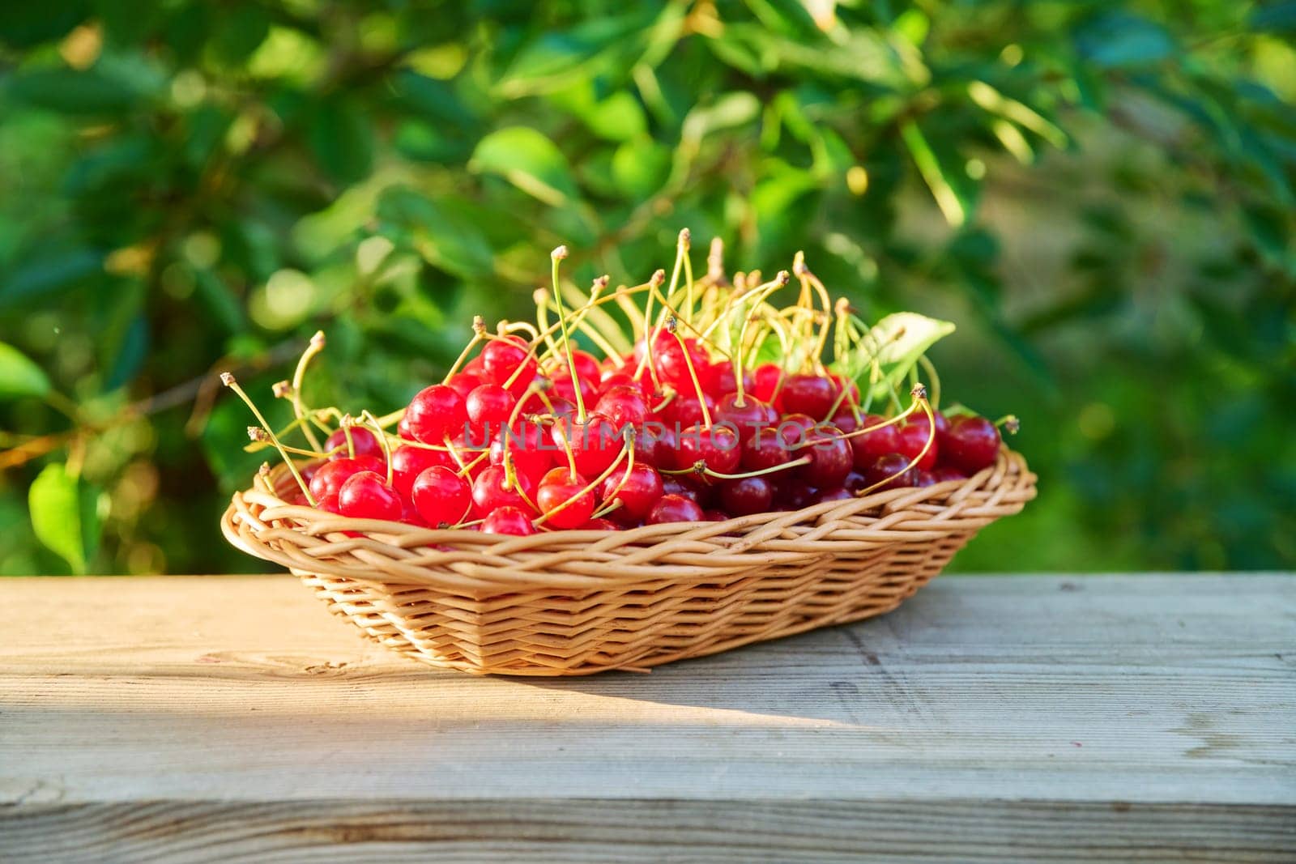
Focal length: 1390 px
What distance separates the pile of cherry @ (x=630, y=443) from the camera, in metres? 0.417m.
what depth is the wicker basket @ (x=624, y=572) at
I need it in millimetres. 398mm.
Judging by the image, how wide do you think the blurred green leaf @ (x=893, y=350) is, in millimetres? 27mm.
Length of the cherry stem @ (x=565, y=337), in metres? 0.054m.
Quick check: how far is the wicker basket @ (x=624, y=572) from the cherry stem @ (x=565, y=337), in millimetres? 86mm.
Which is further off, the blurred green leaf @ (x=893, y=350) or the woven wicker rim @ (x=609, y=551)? The blurred green leaf.
